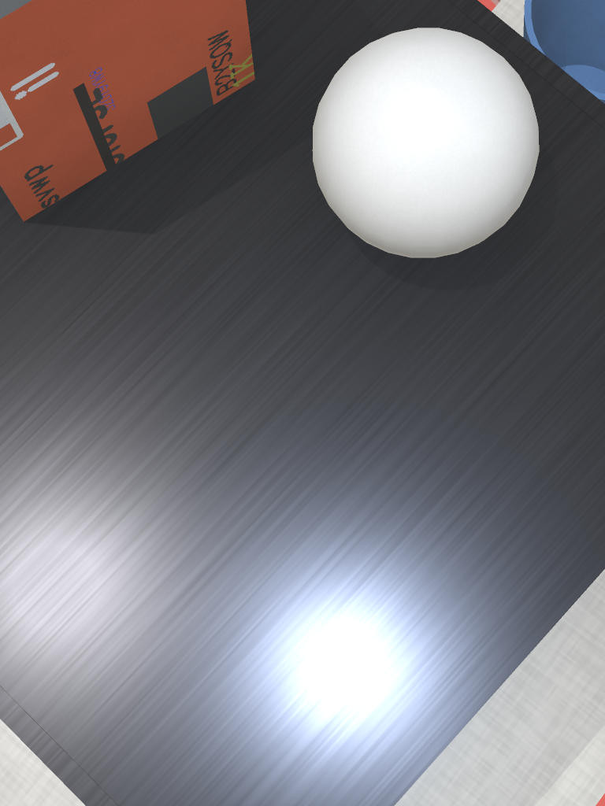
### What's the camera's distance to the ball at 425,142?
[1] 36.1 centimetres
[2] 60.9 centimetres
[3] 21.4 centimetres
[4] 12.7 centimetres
1

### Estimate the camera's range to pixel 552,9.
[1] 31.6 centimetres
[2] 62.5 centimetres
2

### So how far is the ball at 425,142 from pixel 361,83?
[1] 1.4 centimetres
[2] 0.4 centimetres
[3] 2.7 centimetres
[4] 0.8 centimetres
3

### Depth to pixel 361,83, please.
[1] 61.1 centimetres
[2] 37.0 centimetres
2

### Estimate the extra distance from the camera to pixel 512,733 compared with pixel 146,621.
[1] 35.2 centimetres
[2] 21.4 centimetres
2

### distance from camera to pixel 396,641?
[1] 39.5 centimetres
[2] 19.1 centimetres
1

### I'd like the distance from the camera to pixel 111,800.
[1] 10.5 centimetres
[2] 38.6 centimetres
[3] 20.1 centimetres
2

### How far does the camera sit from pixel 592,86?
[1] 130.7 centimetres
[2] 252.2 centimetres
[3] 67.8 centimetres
3

